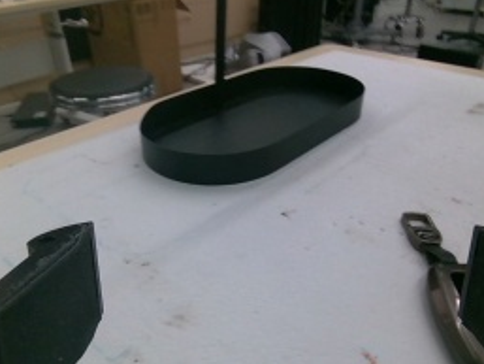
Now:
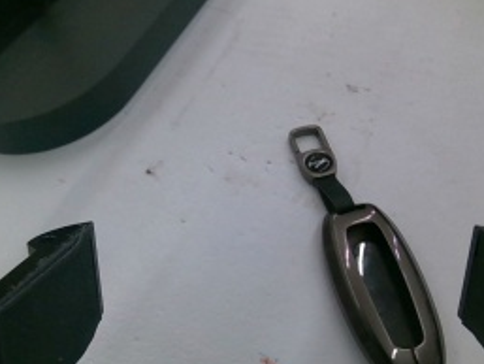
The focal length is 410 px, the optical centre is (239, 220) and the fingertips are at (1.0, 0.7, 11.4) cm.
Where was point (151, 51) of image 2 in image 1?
[300, 144]
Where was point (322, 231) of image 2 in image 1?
[426, 279]
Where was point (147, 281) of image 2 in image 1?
[271, 279]
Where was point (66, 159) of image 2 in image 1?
[220, 193]
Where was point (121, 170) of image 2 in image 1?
[262, 208]
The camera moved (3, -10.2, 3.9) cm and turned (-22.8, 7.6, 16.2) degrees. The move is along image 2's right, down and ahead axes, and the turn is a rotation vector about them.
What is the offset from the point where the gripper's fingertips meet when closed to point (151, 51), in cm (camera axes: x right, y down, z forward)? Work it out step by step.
In image 1: (300, 144)
Lens distortion: small
Without the rotation = (300, 144) rotated by (22.8, -7.6, -16.2) degrees = (198, -55)
Disparity in y = -55 - 51 = -106 px
Pixels from centre = -55 - 220 = -275 px
Depth = (focal length × move down - pixels from centre × move ahead) / disparity = (410 × (-10.2) - (-275) × 3.9) / (-106) = (-4182 - (-1072.5)) / (-106) = -3109.5 / (-106) = 29.3 cm
Right of the camera = (x - centre x) × depth / focal length = (151 - 239) × 29.3 / 410 = -6.3 cm
Down from the camera = (y - centre y) × depth / focal length = (51 - 220) × 29.3 / 410 = -12.1 cm
From the fingertips = (right, down, depth) - fingertips = (-6.3, -12.1, 29.3) - (1.0, 0.7, 11.4) = (-7.3, -12.8, 17.9) cm
If I closed now, would that point be between the fingertips? no
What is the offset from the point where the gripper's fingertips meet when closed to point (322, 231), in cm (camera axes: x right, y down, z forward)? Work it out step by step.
In image 1: (426, 279)
Lens distortion: small
Without the rotation = (426, 279) rotated by (22.8, -7.6, -16.2) degrees = (356, 69)
Disparity in y = 69 - 231 = -162 px
Pixels from centre = 69 - 220 = -151 px
Depth = (focal length × move down - pixels from centre × move ahead) / disparity = (410 × (-10.2) - (-151) × 3.9) / (-162) = (-4182 - (-588.9)) / (-162) = -3593.1 / (-162) = 22.2 cm
Right of the camera = (x - centre x) × depth / focal length = (322 - 239) × 22.2 / 410 = 4.5 cm
Down from the camera = (y - centre y) × depth / focal length = (231 - 220) × 22.2 / 410 = 0.6 cm
From the fingertips = (right, down, depth) - fingertips = (4.5, 0.6, 22.2) - (1.0, 0.7, 11.4) = (3.5, -0.1, 10.8) cm
If I closed now, would that point be between the fingertips? no
